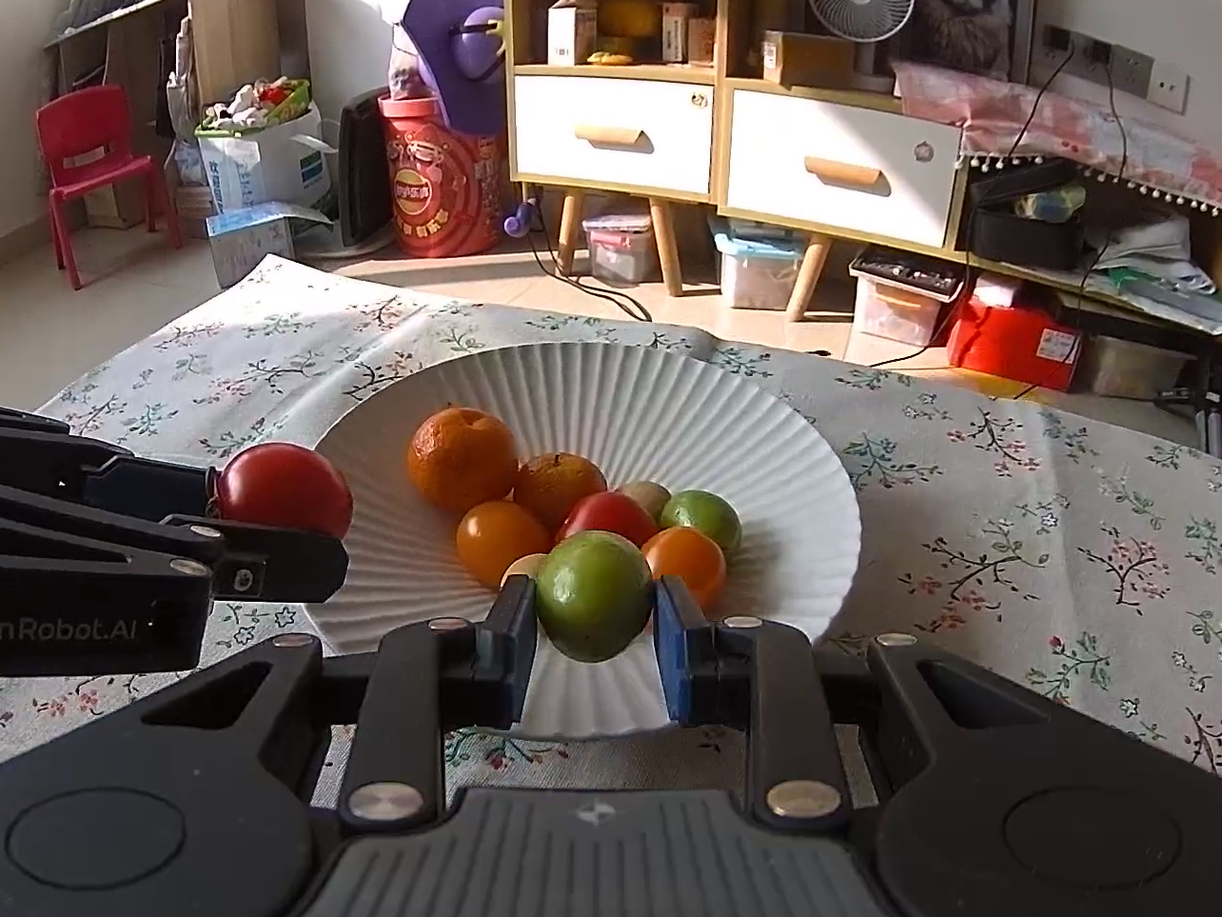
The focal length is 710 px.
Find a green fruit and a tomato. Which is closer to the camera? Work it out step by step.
Green fruit: at (592, 592), depth: about 12.9 cm
Tomato: at (285, 488), depth: about 16.4 cm
Comparison: 12.9 < 16.4
Closer: green fruit
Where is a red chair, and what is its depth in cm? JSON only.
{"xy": [90, 164], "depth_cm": 151.0}
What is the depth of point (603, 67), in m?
1.04
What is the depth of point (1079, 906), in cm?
3.5
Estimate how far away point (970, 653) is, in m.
0.22
